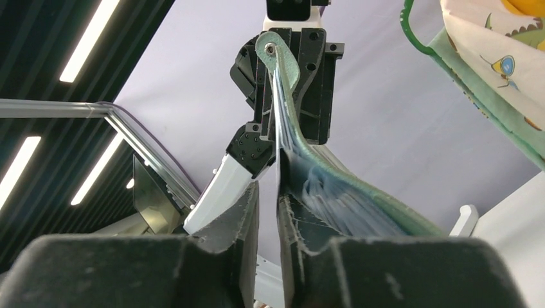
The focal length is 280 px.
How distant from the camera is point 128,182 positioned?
4.094 metres

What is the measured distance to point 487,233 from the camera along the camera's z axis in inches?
21.23

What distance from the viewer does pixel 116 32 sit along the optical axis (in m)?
2.087

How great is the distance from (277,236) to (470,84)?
1.948 ft

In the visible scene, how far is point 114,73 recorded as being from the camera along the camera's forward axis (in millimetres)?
2344

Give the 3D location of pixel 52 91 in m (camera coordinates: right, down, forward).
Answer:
(-1.595, -0.464, 2.007)

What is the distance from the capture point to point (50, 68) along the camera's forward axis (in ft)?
6.174

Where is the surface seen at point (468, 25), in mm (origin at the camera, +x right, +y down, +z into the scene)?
(214, -140, 298)

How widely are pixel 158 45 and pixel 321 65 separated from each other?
0.701 meters

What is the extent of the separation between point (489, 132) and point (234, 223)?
70.9 centimetres

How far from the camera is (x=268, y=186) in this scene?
77.0 centimetres

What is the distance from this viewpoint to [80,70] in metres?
2.066

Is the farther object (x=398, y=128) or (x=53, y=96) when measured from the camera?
(x=53, y=96)

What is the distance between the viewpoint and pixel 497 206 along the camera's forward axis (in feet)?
1.888

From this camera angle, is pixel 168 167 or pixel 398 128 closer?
pixel 398 128

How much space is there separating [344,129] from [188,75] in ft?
1.489

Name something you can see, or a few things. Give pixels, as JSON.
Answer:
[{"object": "holder", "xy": [347, 193]}]

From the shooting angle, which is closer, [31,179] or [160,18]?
[160,18]
